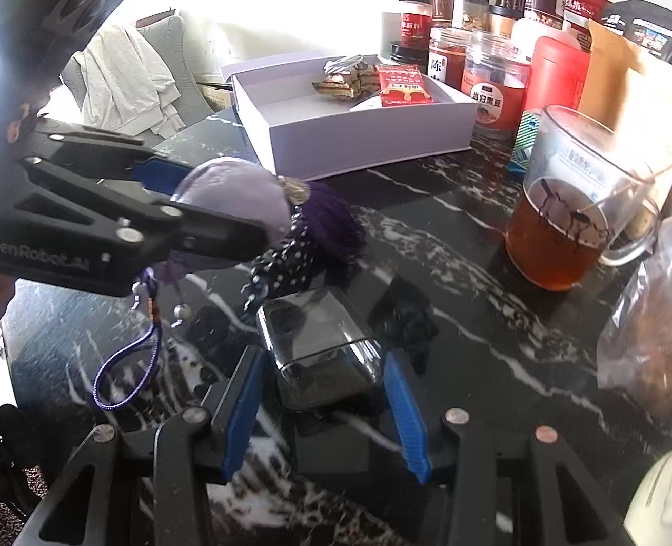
Seen from the camera, the spot at (448, 141) lies at a depth of 12.0 inches.
For the spot at (277, 434) versus the spot at (540, 320), the deeper object is the spot at (540, 320).
The camera depth at the spot at (559, 174) is 5.6 inches.
